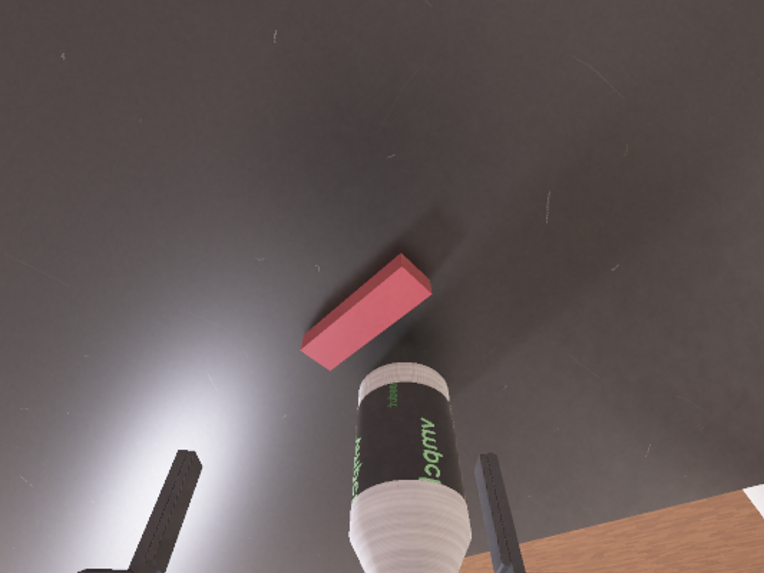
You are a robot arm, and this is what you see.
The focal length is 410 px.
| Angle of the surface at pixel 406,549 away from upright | 30 deg |
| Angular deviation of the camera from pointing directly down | 33 deg |
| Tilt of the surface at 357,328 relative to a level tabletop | 0 deg |
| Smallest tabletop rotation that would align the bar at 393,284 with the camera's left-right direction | 44 deg |
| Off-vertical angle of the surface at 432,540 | 30 deg |
